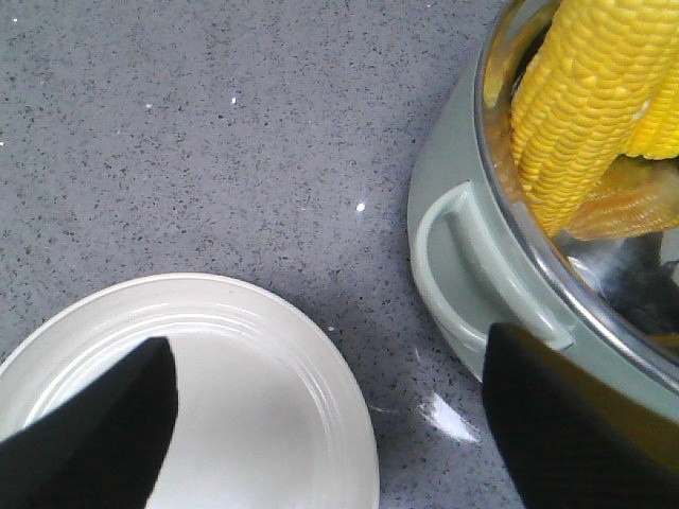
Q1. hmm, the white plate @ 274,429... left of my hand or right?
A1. Left

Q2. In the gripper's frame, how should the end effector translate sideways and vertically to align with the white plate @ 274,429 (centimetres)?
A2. 2.5 cm left, 12.5 cm down

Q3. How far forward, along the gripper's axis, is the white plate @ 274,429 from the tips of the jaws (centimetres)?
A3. 11.7 cm

